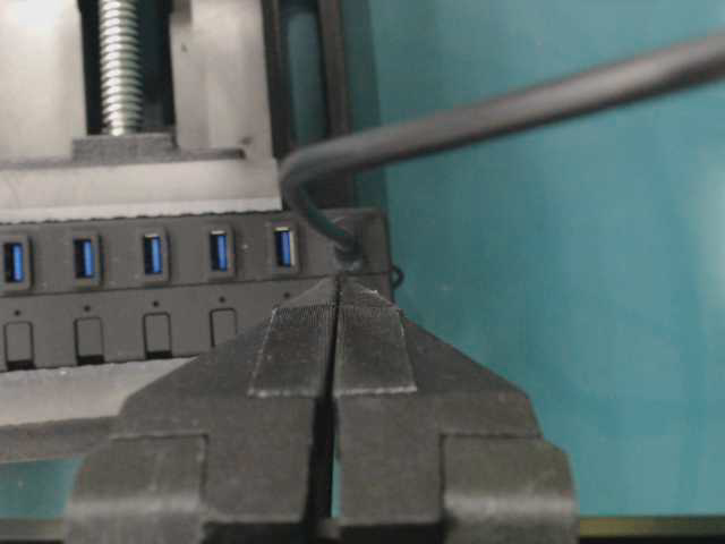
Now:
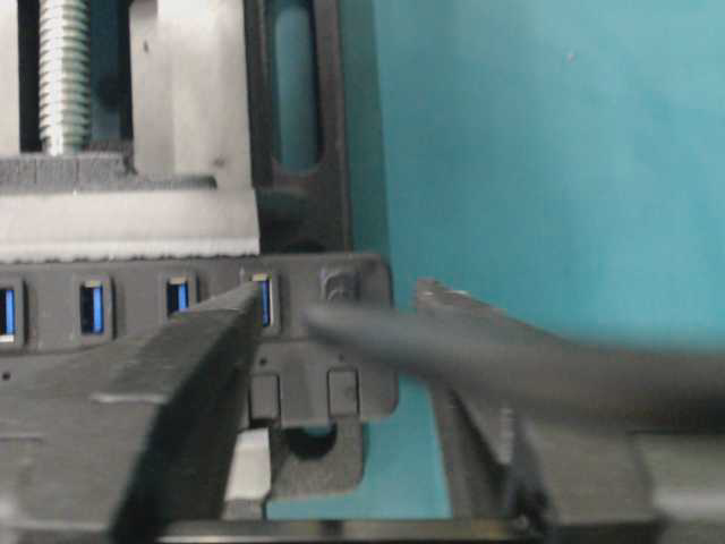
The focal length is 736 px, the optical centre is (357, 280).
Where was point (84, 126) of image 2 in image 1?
[138, 112]
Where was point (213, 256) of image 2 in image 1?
[245, 212]
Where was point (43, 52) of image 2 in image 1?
[104, 54]
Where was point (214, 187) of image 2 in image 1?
[243, 158]
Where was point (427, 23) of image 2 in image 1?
[416, 21]
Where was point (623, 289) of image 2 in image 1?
[588, 242]
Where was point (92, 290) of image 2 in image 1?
[151, 240]
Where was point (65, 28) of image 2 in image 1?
[120, 34]
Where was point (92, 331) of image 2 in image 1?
[152, 272]
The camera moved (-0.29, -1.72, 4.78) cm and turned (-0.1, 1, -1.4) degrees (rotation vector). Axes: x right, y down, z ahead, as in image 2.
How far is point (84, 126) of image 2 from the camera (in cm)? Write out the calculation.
Match in image 1: (138, 112)
Lens distortion: small
Corrected for the turn = (138, 112) rotated by (0.1, -1, 1.4) degrees = (128, 104)
Shift in x = 128 - 84 = 44 px
Pixels from centre = 128 - 357 = -229 px
Depth = (focal length * move right - pixels from centre * move ahead) / shift = (736 * (-0.29) - (-229) * 4.78) / 44 = (-213.44 - (-1094.62)) / 44 = 881.18 / 44 = 20.0 cm
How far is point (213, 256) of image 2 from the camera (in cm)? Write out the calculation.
Match in image 1: (245, 212)
Lens distortion: small
Corrected for the turn = (245, 212) rotated by (0.1, -1, 1.4) degrees = (234, 208)
Shift in y = 208 - 256 = -48 px
Pixels from centre = 208 - 280 = -72 px
Depth = (focal length * move down - pixels from centre * move ahead) / shift = (736 * (-1.72) - (-72) * 4.78) / (-48) = (-1265.92 - (-344.16)) / (-48) = -921.76 / (-48) = 19.2 cm
